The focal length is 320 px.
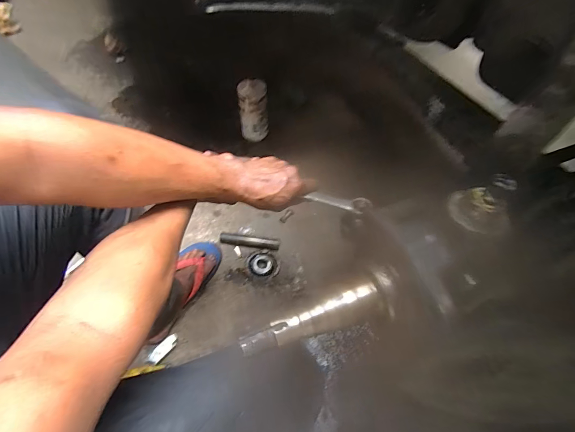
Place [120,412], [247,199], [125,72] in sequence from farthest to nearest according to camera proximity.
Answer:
[125,72]
[247,199]
[120,412]

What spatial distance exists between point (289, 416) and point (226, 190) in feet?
0.96

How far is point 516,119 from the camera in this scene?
299mm

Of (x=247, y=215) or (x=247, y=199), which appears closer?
(x=247, y=199)

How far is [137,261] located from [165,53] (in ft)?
5.05

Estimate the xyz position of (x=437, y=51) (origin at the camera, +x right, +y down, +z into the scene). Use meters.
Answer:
(0.373, -0.408, 0.796)

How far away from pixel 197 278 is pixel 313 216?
351 mm

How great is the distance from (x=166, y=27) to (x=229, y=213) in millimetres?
1086

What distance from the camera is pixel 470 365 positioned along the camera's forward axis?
2.038 feet

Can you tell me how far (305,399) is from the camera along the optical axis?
40.1 centimetres

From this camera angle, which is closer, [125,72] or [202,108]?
[125,72]

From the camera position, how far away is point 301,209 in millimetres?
899

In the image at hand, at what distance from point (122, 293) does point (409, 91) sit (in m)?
0.60

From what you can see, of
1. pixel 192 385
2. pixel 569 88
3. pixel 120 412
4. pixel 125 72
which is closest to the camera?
pixel 569 88

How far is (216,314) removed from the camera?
752mm

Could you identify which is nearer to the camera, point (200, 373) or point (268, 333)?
point (268, 333)

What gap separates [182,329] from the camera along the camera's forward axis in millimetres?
725

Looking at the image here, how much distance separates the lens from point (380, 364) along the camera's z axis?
686 millimetres

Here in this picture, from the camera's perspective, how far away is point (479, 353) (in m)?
0.62

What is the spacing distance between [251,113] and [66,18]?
1205 mm

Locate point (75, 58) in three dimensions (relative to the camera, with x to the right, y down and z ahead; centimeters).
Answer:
(-85.0, -63.1, 128.5)

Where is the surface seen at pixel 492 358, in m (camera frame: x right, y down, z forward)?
(0.387, 0.268, 0.604)

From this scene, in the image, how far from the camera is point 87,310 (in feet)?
0.85
